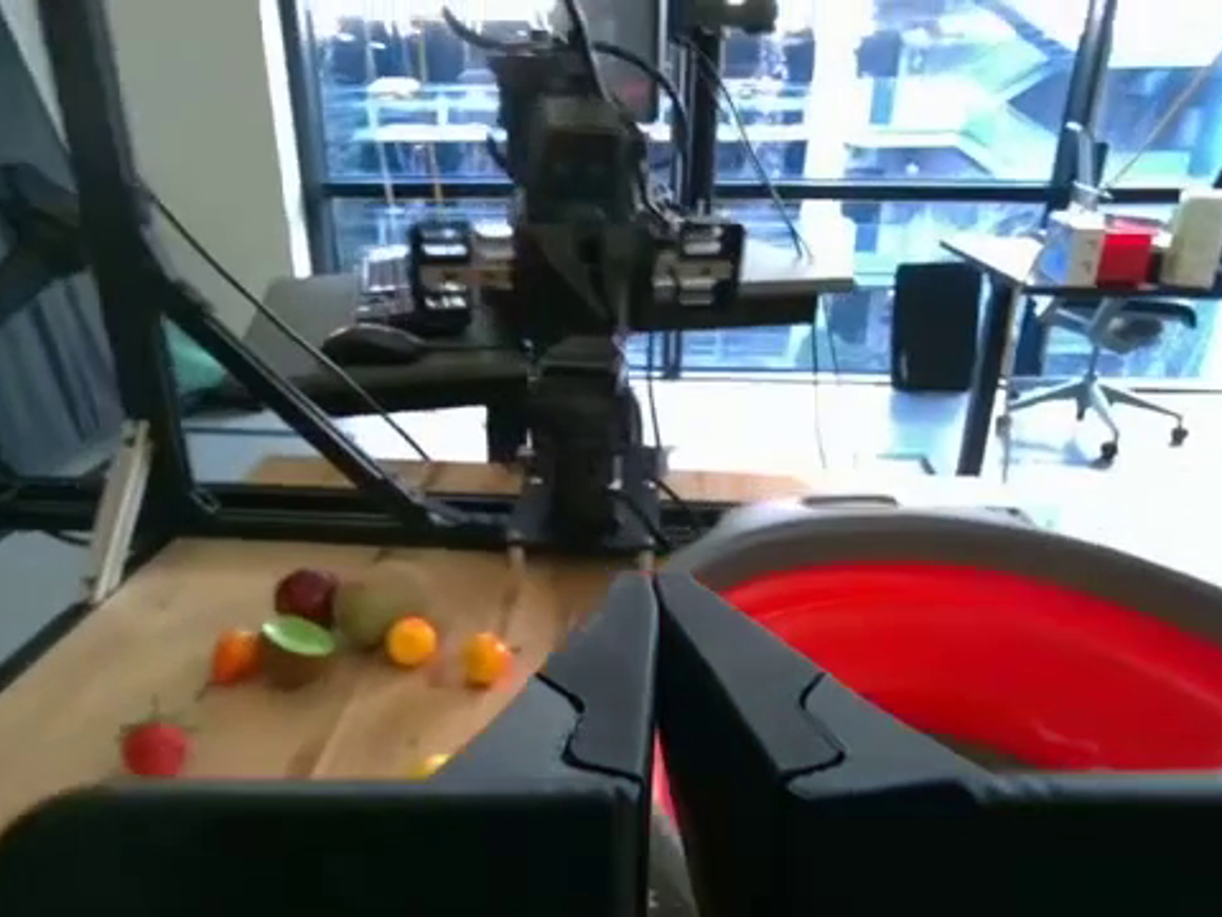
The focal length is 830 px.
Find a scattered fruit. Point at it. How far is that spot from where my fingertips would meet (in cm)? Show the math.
Where the fingertips would meet: pixel (664, 598), depth ~ 10.9 cm
Scattered fruit: pixel (299, 645), depth ~ 52.2 cm
Forward = object depth - fingertip depth = 52.2 - 10.9 = 41.3 cm
Right of the fingertips ~ -19.2 cm
Down from the fingertips ~ 10.1 cm
Straight-line distance = sqrt(forward**2 + right**2 + down**2) = sqrt(41.3**2 + (-19.2)**2 + 10.1**2) = 46.7 cm
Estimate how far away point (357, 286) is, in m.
1.29
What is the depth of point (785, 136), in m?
3.51
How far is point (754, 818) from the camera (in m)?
0.06
